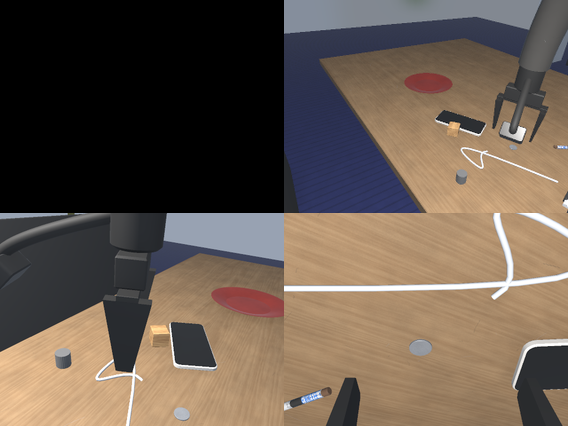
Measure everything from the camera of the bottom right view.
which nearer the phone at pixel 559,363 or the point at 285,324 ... the point at 285,324
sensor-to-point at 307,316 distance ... 24 cm
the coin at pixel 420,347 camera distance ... 26 cm
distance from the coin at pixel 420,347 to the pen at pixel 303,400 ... 16 cm
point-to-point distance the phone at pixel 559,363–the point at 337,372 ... 23 cm
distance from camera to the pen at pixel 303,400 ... 31 cm
